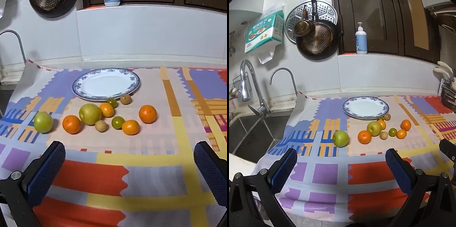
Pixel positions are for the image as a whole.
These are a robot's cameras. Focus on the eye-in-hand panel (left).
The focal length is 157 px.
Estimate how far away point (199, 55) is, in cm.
56.3
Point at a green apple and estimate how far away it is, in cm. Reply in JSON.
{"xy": [43, 122], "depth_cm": 30.6}
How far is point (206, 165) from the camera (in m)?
0.086
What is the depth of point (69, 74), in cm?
58.5
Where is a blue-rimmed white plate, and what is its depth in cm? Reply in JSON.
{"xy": [106, 83], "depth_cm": 51.3}
